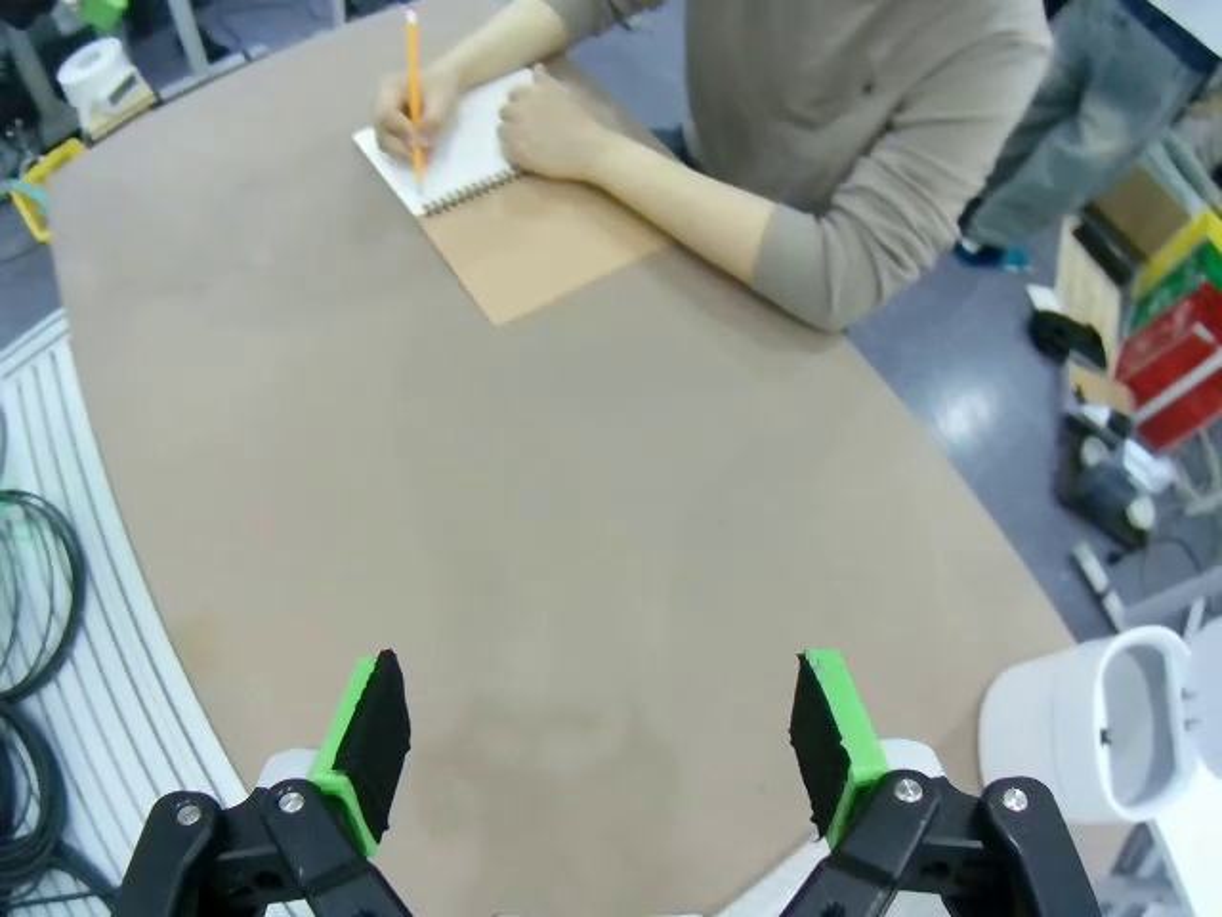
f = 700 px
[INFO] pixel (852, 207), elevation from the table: 3.6 inches
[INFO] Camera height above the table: 18.5 inches
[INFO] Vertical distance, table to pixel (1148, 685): 3.6 inches
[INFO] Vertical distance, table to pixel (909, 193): 4.7 inches
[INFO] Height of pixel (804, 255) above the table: 2.5 inches
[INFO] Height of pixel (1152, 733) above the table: 3.5 inches
